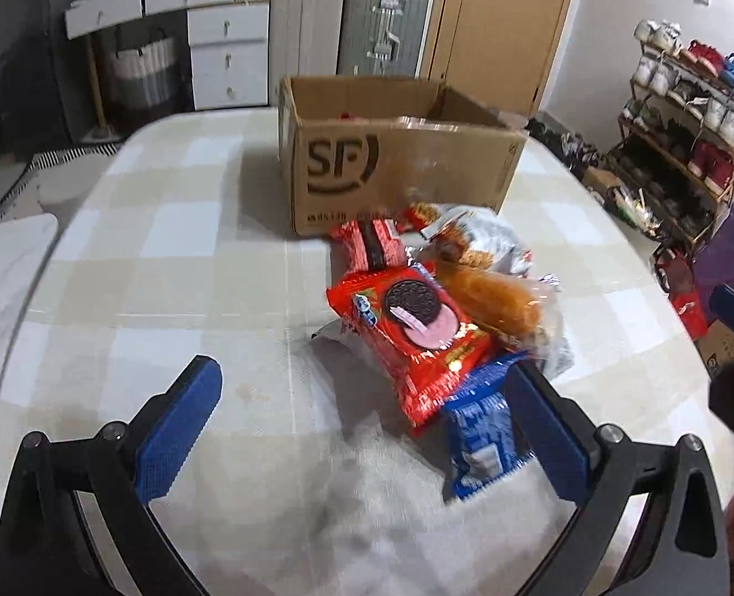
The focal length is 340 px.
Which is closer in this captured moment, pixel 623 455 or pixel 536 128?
pixel 623 455

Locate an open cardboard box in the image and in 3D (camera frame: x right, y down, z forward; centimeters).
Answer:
(400,159), at (3.0, -12.2, 27.9)

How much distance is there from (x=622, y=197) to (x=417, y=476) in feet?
3.927

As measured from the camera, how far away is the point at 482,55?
200.4 cm

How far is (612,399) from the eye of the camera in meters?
0.232

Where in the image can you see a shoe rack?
(698, 125)

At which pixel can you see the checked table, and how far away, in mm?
[179,258], 278 mm

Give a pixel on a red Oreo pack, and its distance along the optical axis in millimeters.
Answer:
(408, 327), 202 millimeters

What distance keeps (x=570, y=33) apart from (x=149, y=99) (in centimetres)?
326.3

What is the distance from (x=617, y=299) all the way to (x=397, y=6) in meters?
1.678

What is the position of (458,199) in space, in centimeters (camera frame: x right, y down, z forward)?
(9.6, -10.1, 33.2)

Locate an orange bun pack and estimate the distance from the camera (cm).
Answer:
(494,296), 22.2 cm

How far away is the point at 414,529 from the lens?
0.561 feet

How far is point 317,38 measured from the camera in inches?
51.93

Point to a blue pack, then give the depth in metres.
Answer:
[483, 440], 0.176 metres

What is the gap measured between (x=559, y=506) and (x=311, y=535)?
0.169 m

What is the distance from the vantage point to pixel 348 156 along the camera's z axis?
265mm

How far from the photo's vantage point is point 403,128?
0.255m

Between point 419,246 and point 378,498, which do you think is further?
point 419,246

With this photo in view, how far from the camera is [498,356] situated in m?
0.211

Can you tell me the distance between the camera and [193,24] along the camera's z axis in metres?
1.091

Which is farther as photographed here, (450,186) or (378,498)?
(450,186)

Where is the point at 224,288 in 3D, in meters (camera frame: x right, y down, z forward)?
(-0.119, -0.007, 0.266)
